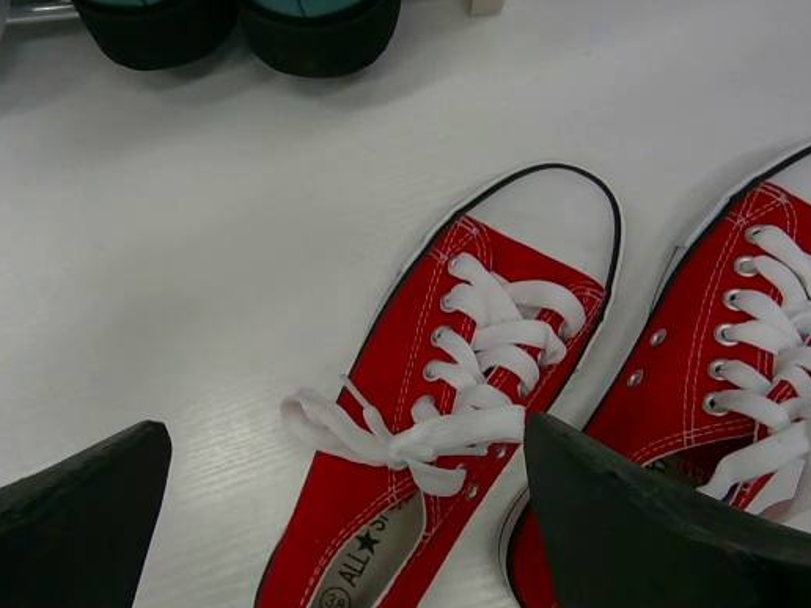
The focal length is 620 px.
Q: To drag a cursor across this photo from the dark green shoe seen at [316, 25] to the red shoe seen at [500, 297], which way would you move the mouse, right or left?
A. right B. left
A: A. right
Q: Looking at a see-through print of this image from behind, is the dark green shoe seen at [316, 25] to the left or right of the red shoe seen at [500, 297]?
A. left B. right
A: B. right
